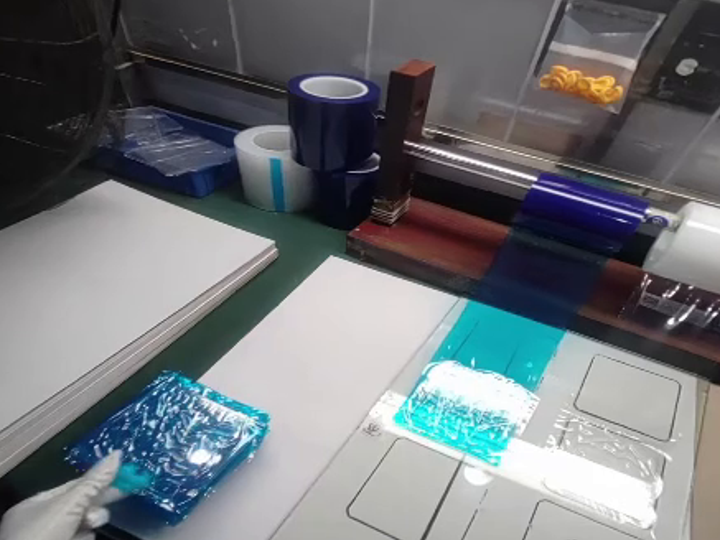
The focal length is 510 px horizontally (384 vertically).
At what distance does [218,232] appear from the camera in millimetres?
758

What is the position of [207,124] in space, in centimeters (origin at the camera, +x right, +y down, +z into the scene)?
(-26.1, -33.0, 92.6)

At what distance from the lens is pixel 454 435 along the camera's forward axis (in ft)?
1.77

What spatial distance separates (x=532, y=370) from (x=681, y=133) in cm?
41.9

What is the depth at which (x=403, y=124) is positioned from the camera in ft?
1.98

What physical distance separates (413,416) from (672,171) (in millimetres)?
523

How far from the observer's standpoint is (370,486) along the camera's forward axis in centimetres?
50.3

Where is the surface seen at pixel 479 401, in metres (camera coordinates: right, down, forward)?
(0.138, 0.202, 0.570)

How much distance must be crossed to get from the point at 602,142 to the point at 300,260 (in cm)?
45.7

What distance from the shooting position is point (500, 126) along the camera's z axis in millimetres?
691

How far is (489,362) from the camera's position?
2.064 feet

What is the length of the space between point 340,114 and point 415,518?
2.093 ft

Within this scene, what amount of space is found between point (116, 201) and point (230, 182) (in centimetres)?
19.3

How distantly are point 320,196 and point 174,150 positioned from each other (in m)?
0.27

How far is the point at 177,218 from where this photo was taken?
0.77 m

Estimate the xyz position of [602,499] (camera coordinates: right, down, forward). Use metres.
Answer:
(0.251, 0.317, 0.495)

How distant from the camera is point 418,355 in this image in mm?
631

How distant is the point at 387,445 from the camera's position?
53.7cm
